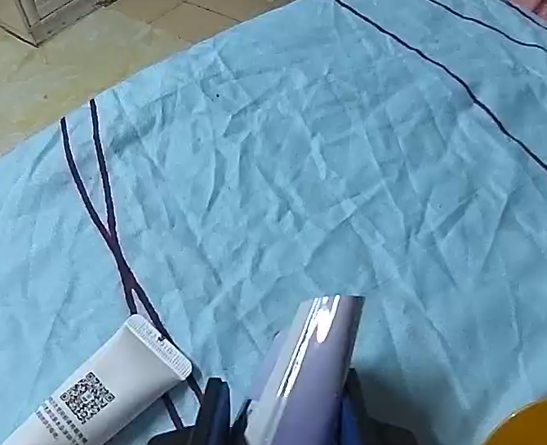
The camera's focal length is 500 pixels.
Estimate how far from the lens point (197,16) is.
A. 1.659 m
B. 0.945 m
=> A. 1.659 m
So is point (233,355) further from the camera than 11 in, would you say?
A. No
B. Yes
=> A. No
